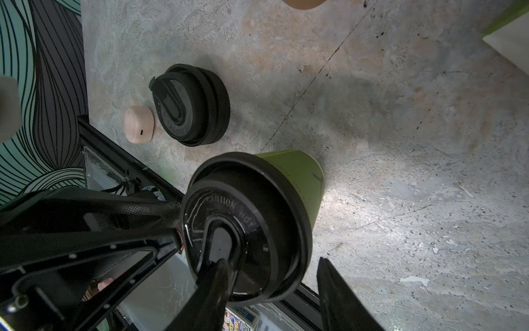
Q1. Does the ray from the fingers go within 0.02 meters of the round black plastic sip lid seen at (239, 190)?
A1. no

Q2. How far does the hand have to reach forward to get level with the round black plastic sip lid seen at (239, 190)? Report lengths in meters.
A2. Estimated 0.013 meters.

